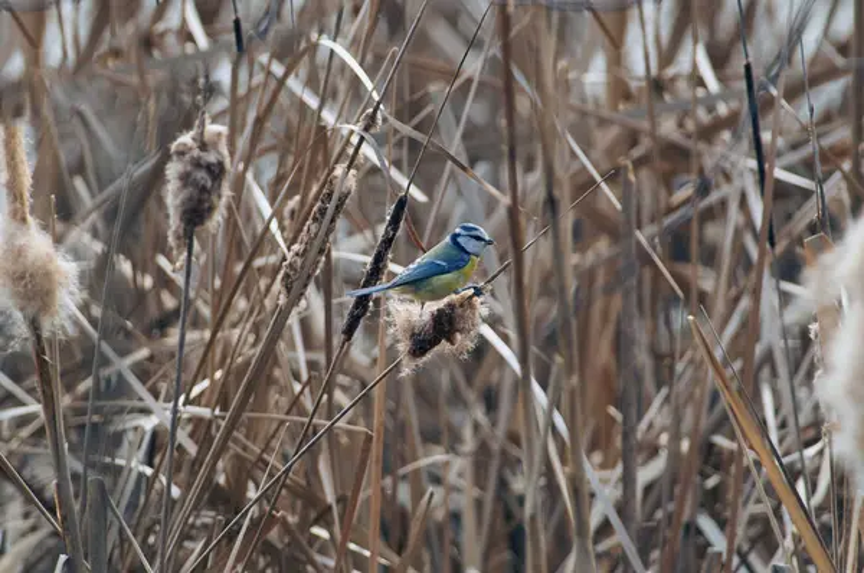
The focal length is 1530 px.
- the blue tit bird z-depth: 1.276 m.
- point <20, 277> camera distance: 1.159 m.
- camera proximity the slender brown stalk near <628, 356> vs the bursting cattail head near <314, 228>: The bursting cattail head.
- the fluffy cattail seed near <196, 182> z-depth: 1.183 m.
